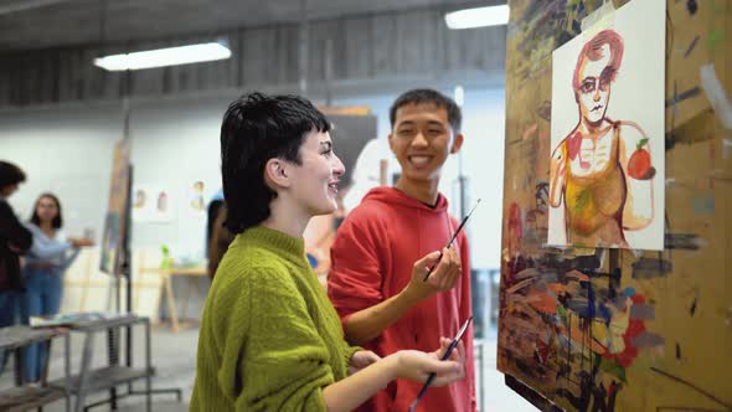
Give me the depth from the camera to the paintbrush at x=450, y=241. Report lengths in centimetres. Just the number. 154
